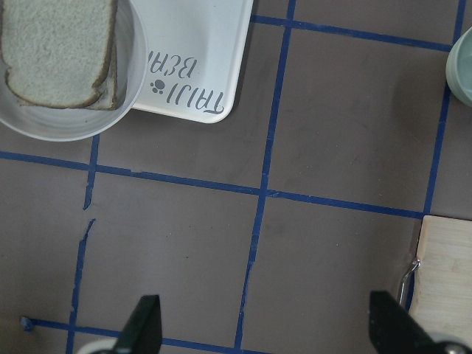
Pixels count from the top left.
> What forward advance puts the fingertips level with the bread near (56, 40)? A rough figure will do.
0.23 meters
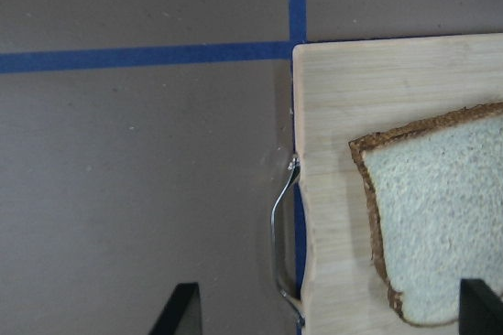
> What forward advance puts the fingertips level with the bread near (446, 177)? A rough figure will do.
0.09 meters
